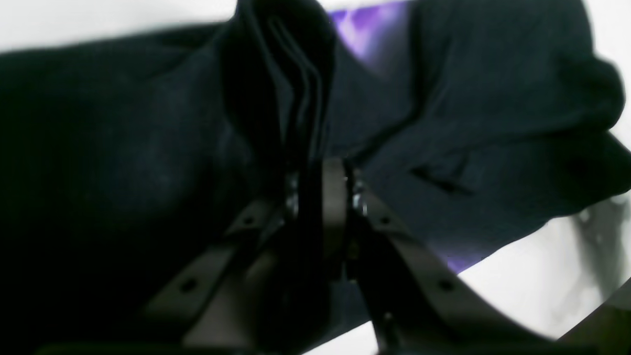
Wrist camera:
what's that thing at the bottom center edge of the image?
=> black gripper fingers
Say the depth of the black cloth at (282, 67). Roughly is fine.
=> Around 123 mm
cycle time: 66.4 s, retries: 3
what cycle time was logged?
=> The logged cycle time was 66.4 s.
Which one is closer up, the point at (64, 100) or the point at (511, 209)?
=> The point at (64, 100)
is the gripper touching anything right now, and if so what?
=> Yes, its fingers are on a piece of dark fabric.
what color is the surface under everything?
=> mostly white
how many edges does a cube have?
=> A cube has 12 edges.
